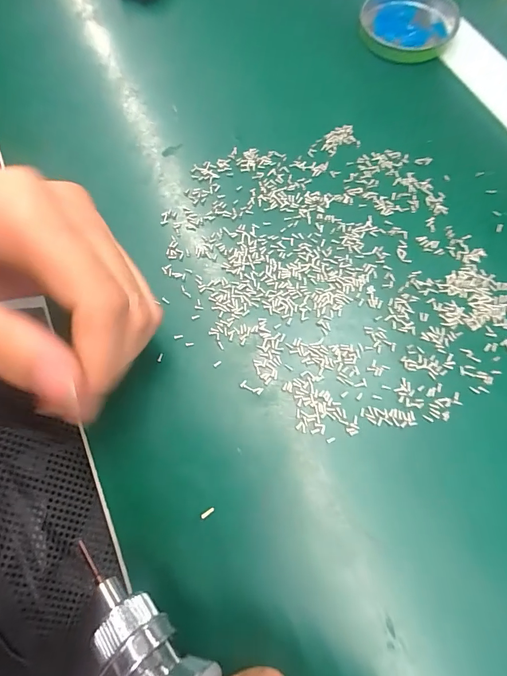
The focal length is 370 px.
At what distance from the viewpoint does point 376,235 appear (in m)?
0.205

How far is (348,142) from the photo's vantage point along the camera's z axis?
0.225 metres

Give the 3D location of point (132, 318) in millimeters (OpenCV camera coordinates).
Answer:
(-42, -7, 130)

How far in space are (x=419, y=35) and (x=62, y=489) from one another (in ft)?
1.264

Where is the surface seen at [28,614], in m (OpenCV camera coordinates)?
(-0.129, 0.158, 0.223)

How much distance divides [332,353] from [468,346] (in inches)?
2.68

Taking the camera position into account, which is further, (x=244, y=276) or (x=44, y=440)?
(x=44, y=440)

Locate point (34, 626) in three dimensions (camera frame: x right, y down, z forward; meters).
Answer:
(-0.127, 0.167, 0.225)

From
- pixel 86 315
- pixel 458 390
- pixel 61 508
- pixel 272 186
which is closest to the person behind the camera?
pixel 86 315

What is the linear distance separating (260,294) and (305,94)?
13.40 inches

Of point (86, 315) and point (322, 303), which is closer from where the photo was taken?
point (86, 315)

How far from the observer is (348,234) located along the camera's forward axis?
0.673 ft

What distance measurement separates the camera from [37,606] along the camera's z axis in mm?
226

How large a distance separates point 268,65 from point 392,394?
366 millimetres

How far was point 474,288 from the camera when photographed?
19.4 centimetres

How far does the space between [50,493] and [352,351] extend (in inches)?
7.98

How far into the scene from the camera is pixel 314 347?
0.615 ft

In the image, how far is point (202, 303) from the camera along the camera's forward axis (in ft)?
0.646

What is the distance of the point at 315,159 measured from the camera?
0.723 ft

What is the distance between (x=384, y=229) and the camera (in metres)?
0.207

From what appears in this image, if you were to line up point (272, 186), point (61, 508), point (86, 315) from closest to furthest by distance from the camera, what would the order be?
point (86, 315) → point (272, 186) → point (61, 508)

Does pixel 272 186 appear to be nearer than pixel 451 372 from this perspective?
No
